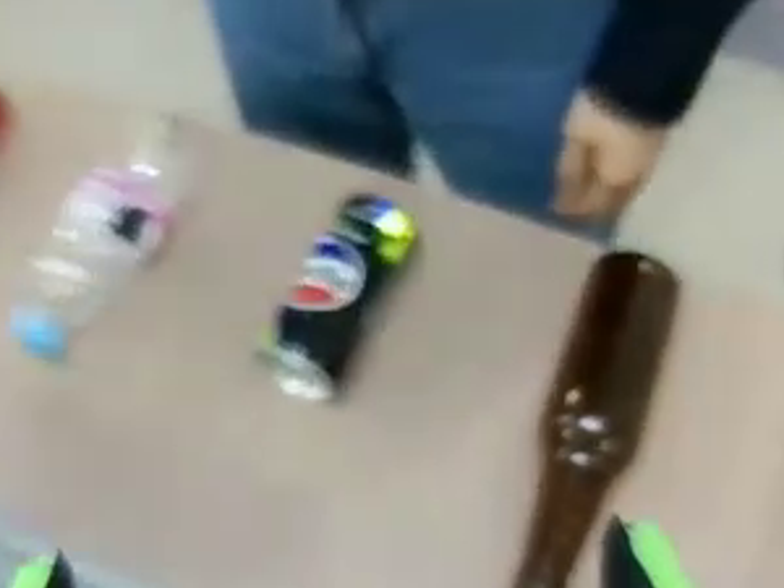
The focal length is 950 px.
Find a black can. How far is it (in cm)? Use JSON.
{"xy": [359, 257], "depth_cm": 51.5}
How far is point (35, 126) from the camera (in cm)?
66.5
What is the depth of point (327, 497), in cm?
50.5
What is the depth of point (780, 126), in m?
1.552
